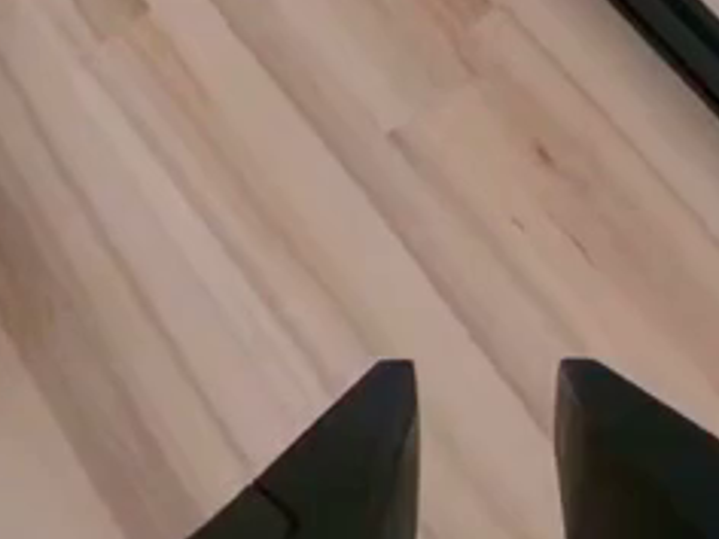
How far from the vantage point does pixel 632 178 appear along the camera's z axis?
0.38m

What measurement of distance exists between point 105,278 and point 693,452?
0.34m

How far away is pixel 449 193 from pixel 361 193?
0.115 ft

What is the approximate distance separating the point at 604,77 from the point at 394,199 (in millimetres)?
99

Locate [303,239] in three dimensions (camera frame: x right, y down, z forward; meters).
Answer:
(-0.022, -0.012, 0.391)

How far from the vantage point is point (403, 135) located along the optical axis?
39.9 cm

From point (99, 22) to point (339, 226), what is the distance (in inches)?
5.66

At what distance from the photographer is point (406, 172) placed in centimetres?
39.5

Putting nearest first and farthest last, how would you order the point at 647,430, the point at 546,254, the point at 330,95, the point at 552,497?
the point at 647,430 → the point at 552,497 → the point at 546,254 → the point at 330,95

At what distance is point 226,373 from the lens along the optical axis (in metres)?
0.38

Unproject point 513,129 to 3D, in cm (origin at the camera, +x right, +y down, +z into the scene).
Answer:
(6.2, -5.6, 39.5)

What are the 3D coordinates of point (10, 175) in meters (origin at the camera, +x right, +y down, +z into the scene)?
(-0.143, -0.039, 0.414)

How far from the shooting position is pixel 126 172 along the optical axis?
40.8cm

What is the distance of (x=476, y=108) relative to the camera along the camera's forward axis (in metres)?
0.40

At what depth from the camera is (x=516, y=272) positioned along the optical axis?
0.38 meters

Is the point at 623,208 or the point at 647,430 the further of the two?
the point at 623,208

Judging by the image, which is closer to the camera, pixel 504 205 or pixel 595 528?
pixel 595 528

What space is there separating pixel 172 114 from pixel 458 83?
11.9 cm

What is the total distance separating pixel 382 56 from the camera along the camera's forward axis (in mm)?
411

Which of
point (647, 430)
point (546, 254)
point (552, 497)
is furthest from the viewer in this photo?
point (546, 254)

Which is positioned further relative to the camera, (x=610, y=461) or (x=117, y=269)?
(x=117, y=269)

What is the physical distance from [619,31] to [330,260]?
5.99 inches

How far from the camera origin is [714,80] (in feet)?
1.24
